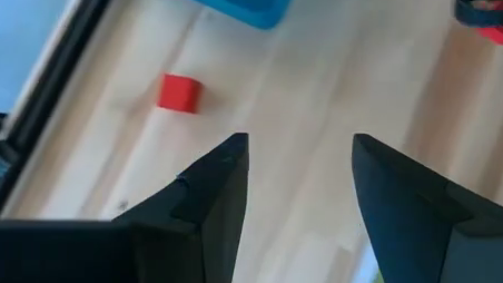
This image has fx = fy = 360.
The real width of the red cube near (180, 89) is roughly 3 cm.
